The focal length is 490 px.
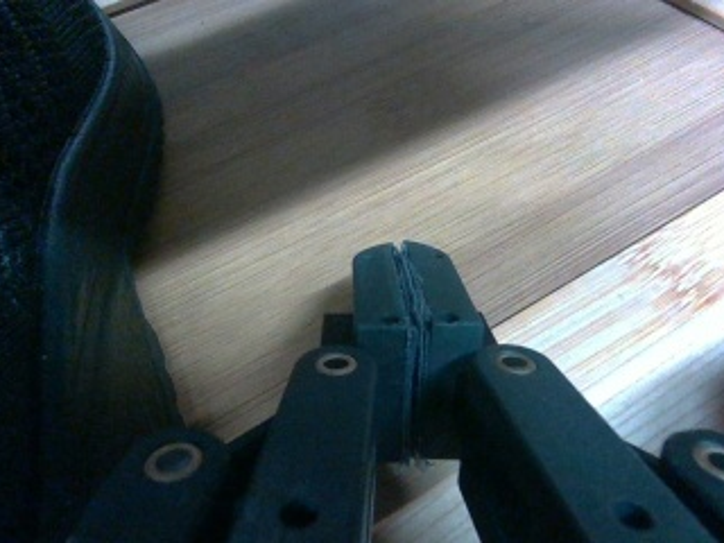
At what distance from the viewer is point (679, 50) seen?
155mm

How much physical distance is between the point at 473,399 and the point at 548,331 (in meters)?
0.047

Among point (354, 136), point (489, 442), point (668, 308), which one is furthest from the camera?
point (354, 136)

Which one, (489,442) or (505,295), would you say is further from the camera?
(505,295)

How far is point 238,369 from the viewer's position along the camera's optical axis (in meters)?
0.110

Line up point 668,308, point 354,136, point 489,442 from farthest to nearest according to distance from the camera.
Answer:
1. point 354,136
2. point 668,308
3. point 489,442

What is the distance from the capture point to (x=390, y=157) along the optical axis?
143mm

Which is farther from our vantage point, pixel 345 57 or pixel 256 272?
pixel 345 57

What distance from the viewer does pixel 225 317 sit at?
119mm

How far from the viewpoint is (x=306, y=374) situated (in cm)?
7.1

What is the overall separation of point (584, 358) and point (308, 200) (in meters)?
0.079

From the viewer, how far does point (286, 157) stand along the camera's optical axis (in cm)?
14.6

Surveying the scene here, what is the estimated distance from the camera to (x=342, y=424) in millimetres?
61

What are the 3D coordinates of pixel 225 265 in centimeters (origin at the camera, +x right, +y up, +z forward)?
(-3.5, 0.1, 12.6)

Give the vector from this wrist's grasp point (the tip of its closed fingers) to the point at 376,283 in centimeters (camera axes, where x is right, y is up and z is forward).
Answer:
(-0.4, 0.5, -2.6)

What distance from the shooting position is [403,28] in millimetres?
177

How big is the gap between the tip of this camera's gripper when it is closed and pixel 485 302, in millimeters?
22

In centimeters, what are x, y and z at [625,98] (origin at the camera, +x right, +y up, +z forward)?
(7.9, 5.2, 14.8)

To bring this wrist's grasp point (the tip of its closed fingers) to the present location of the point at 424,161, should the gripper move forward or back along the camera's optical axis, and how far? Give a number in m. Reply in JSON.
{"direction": "forward", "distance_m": 0.027}

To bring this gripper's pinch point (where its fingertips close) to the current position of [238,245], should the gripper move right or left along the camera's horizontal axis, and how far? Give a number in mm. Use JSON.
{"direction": "left", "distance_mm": 40}

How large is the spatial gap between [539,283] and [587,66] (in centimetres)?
8.3

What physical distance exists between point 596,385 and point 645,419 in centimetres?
1.1

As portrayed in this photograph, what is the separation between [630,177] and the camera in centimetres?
13.3

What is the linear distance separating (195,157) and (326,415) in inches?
4.38

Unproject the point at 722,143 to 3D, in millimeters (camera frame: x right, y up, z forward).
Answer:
(100, 35, 137)

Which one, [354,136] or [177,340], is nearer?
[177,340]

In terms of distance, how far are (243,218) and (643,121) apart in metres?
0.118
